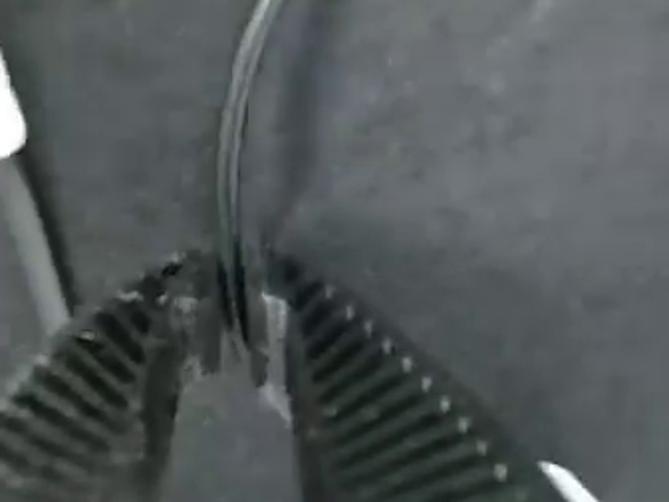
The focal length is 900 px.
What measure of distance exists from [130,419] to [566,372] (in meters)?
0.08

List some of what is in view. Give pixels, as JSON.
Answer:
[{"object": "thin black cable", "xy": [265, 8]}]

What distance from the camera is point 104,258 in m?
0.14

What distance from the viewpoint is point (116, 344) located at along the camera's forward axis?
4.32 inches

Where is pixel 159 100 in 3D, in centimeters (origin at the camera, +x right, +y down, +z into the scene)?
(-2.4, -2.1, 12.3)

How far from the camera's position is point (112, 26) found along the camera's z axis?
0.384ft

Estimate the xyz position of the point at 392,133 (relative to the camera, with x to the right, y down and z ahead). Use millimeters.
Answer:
(8, -17, 128)

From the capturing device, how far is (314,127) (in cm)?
12.6

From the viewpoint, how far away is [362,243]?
13.7cm

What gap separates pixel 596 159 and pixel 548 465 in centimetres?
5.9

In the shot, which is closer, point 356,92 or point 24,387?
point 24,387

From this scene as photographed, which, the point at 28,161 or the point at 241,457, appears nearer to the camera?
the point at 28,161

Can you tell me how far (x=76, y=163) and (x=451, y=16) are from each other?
5.7 cm

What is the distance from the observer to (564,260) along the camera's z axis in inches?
5.53

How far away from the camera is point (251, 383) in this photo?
0.15 metres

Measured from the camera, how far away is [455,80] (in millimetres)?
123

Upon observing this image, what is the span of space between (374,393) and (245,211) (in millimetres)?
40

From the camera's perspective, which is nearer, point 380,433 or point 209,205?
point 380,433
